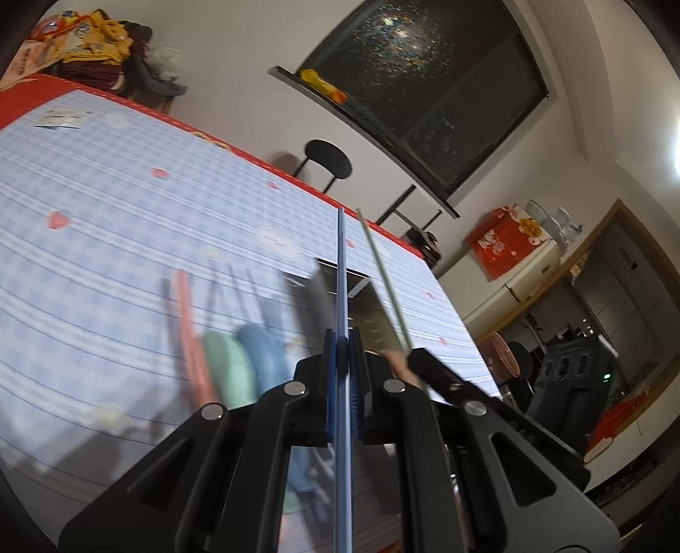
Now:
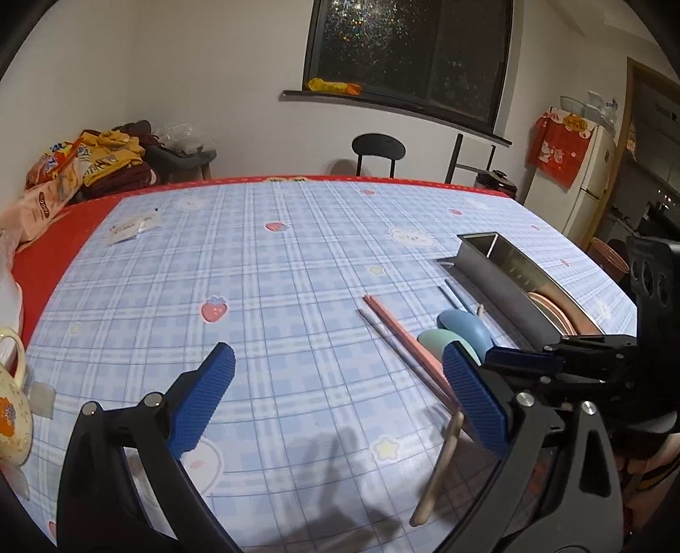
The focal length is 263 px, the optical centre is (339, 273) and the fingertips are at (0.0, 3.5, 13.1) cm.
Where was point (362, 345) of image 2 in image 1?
[147, 312]
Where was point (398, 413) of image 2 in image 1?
[141, 393]
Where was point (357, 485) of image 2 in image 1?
[67, 430]
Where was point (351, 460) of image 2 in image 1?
[78, 407]
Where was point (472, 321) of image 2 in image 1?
[271, 348]
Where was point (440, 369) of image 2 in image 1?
[203, 376]
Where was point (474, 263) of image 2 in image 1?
[319, 292]
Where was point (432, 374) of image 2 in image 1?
[192, 376]
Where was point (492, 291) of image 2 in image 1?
[322, 329]
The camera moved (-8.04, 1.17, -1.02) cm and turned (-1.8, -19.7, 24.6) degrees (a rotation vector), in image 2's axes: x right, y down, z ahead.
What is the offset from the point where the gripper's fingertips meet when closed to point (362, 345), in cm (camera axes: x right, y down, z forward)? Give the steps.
Same point in image 1: (147, 312)
Lens distortion: too large to triangulate
Depth ~ 20.5 cm
Right of the camera ~ 1.8 cm
Down from the camera ~ 5.8 cm
Offset = (right, down, depth) - fingertips = (1.8, 5.8, 20.5) - (0.0, 3.5, 13.1) = (1.8, 2.3, 7.4) cm
Would the fingertips close on that exact spot? no
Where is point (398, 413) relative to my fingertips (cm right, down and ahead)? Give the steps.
Same point in image 1: (141, 393)
Lens distortion: too large to triangulate
Depth ~ 16.0 cm
Right of the camera ~ 4.0 cm
Down from the camera ~ 9.7 cm
Offset = (right, down, depth) - fingertips = (4.0, 9.7, 16.0) - (0.0, 3.5, 13.1) = (4.0, 6.2, 2.9) cm
Would the fingertips close on that exact spot? no
